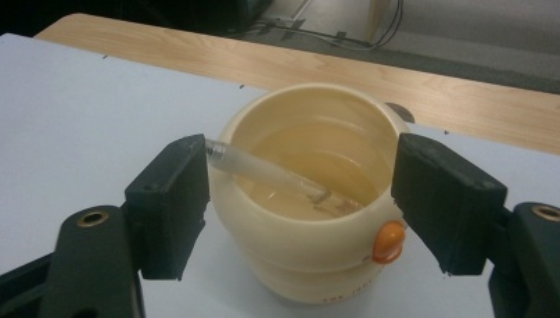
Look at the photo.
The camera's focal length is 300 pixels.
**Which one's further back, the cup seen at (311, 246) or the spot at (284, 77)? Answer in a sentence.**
Between the spot at (284, 77) and the cup seen at (311, 246), the one that lies farther from the camera is the spot at (284, 77).

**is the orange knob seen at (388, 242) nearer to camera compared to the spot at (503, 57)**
Yes.

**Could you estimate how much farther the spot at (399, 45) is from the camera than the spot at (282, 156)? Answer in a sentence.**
The distance from the camera to the spot at (399, 45) exceeds that to the spot at (282, 156) by 1174 mm.

